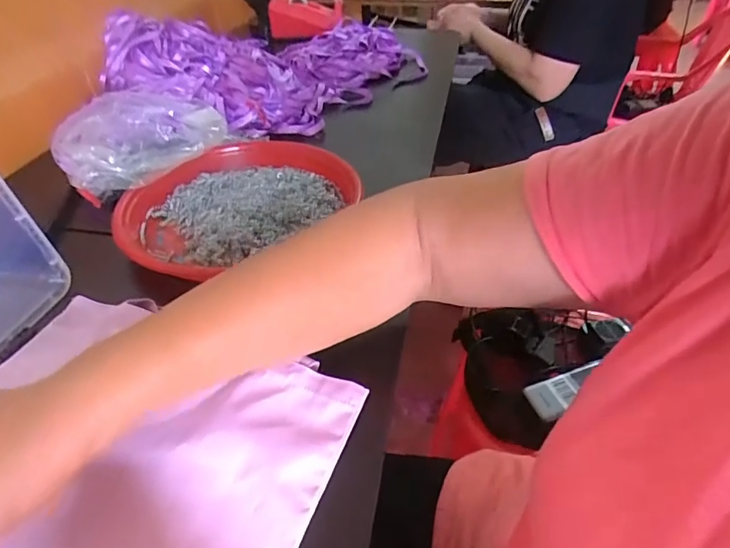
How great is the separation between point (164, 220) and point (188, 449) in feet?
0.916

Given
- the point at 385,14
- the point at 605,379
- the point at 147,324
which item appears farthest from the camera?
the point at 385,14

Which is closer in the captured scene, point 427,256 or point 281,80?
point 427,256

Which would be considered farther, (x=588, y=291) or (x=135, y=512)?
(x=135, y=512)

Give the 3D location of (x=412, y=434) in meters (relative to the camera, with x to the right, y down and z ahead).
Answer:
(0.127, 0.426, 1.291)

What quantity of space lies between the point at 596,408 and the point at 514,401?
39.9cm

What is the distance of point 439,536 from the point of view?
1.440ft

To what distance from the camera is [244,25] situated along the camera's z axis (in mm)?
1103

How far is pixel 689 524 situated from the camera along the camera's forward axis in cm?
18.4

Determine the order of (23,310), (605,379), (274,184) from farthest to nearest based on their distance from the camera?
1. (274,184)
2. (23,310)
3. (605,379)

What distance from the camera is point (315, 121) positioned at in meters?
0.659

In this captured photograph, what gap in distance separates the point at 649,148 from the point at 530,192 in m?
0.061

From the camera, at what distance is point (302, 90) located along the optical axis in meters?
0.686

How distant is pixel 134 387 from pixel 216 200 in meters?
0.288

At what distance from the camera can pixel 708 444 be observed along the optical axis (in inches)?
7.32

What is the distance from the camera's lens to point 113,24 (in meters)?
0.734

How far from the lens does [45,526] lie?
277mm

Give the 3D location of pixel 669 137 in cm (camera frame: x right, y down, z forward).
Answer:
(13.7, -6.1, 21.4)

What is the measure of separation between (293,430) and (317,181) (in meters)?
0.300

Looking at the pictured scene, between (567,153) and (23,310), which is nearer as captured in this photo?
(567,153)

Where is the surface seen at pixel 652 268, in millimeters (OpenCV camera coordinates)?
(137, -3, 226)

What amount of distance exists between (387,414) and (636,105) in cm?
144.8

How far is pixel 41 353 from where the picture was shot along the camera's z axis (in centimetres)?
36.7
